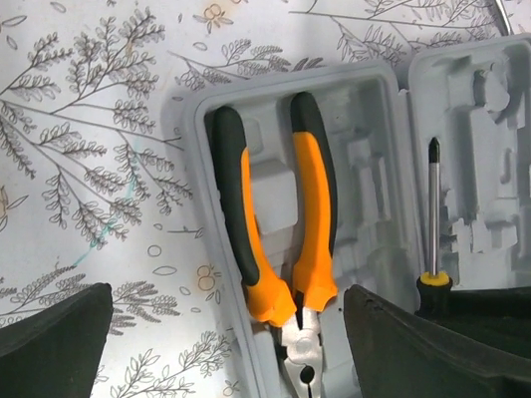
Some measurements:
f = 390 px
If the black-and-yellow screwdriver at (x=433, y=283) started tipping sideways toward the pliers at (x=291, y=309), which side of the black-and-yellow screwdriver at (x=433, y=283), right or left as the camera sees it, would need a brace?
left
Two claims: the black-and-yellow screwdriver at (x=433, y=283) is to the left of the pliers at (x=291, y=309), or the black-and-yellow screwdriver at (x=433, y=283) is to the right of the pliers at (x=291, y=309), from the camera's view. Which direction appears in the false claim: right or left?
left
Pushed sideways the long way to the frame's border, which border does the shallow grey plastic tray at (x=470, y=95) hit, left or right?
left
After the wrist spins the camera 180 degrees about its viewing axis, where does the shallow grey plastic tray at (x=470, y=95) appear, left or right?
left
